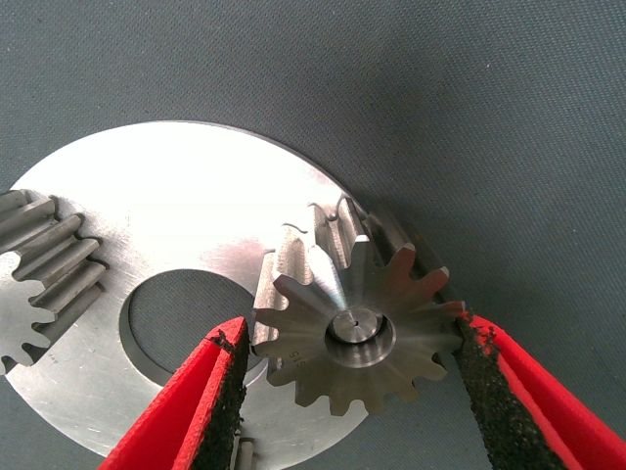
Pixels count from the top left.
- What distance separates the disc @ (196,216) from the camera? Answer in a sentence.
- The estimated depth of the disc @ (196,216) from the camera is 10.9 centimeters.
- Q: distance between the disc @ (196,216) and the larger gear @ (356,328)? Answer in a sentence.
- From the disc @ (196,216) to the larger gear @ (356,328) it is 5.6 centimeters.
- is the larger gear @ (356,328) closer than 20 centimeters to the camera
Yes or no?
- yes
- Compared with the spot at (178,391), is the spot at (230,70) closer to the camera? Yes or no?
- no
- How far does the spot at (196,31) lie from the point of view of this shot? Answer in a sentence.
- In camera coordinates, the spot at (196,31) has a depth of 9.9 centimeters.
- Is the separation between the spot at (48,403) and the camera under 6.9 centimeters? Yes or no?
- no
- What's the depth of the spot at (318,31) in this frame? Answer in a sentence.
- The spot at (318,31) appears at a camera distance of 10.0 centimeters.
